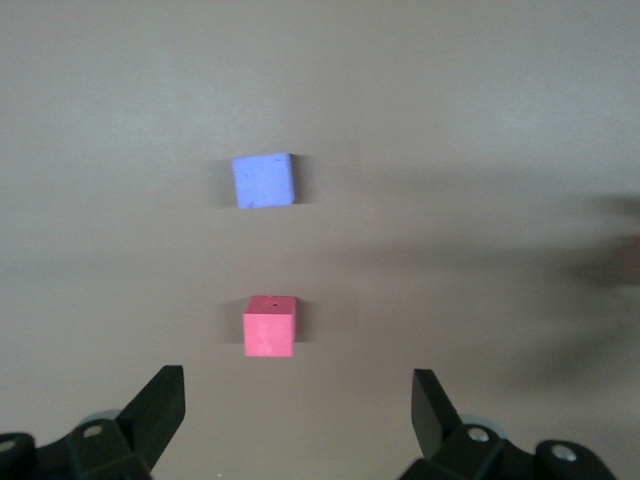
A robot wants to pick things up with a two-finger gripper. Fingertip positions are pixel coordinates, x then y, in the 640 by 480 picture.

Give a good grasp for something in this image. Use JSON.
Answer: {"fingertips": [[241, 324], [301, 325]]}

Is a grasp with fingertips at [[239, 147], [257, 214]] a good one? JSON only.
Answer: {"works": true}

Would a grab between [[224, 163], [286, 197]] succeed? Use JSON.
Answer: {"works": false, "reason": "finger_hits_object"}

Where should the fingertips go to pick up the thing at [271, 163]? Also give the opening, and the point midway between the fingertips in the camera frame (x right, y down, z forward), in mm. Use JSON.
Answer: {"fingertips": [[232, 182], [300, 176]], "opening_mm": 84, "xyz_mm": [-68, -78, 469]}

